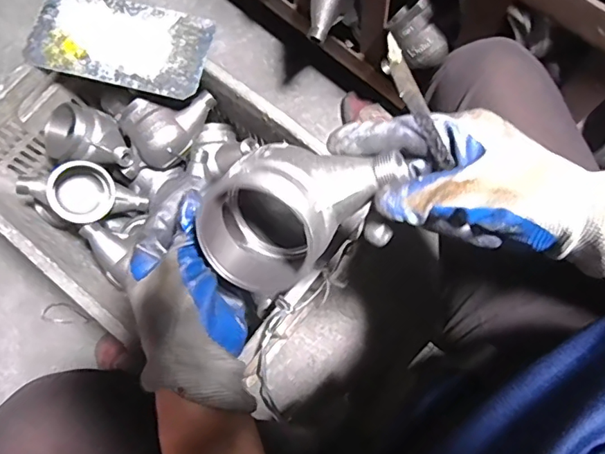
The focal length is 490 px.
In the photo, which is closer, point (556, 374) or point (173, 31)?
point (556, 374)

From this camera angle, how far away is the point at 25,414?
0.355 metres

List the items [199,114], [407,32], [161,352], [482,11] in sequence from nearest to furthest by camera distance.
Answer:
[161,352] < [482,11] < [407,32] < [199,114]

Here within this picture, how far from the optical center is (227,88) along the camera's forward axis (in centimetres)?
63.6

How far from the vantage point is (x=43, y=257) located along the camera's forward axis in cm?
57.7

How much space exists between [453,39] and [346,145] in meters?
0.379

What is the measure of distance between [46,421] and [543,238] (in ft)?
1.166

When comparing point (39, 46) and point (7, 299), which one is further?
point (7, 299)

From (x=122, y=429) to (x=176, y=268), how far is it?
0.161 m

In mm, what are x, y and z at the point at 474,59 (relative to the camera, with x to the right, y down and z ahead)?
(150, -146, 423)

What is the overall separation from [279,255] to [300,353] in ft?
1.574

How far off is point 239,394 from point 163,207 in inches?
5.84

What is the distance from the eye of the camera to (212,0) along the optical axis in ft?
3.190

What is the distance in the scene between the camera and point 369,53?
2.400ft

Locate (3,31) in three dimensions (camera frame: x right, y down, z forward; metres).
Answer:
(-0.585, -0.384, 0.975)

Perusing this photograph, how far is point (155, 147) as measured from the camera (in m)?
0.662

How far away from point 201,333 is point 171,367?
26mm

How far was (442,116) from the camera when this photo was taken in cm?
29.0

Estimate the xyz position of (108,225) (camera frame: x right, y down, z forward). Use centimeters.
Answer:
(-29.4, -0.3, 75.0)

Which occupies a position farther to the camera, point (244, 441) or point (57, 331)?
point (57, 331)

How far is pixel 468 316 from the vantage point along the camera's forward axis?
1.427ft

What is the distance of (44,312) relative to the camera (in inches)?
32.88

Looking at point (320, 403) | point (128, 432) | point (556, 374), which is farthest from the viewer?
point (320, 403)
